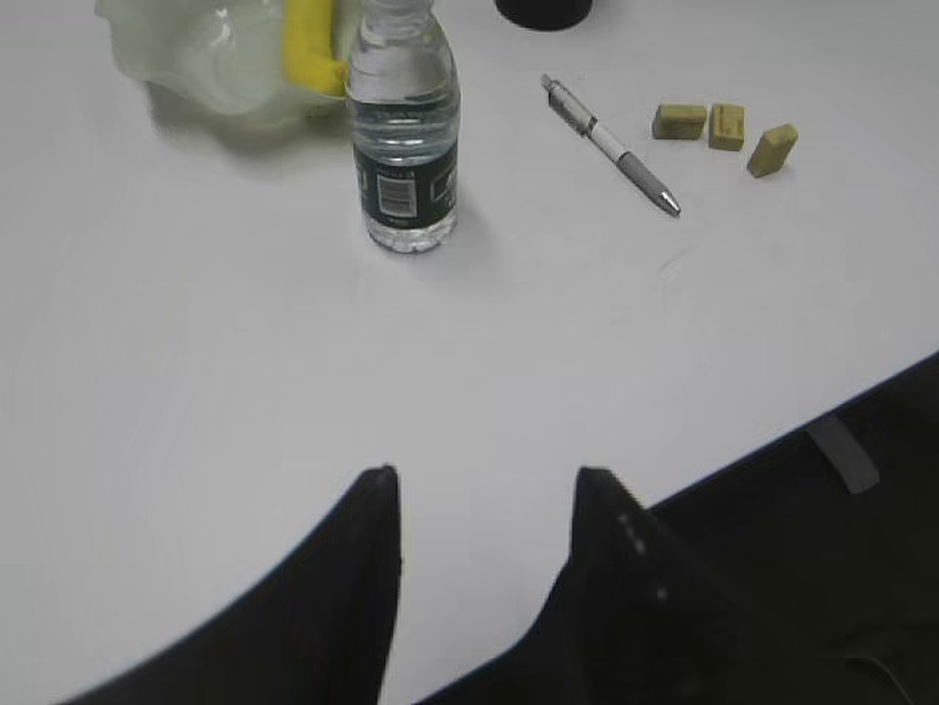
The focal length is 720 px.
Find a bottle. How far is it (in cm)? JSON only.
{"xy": [402, 88], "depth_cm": 34.2}
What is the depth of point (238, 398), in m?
0.385
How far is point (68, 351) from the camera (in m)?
0.397
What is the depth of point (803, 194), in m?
0.478
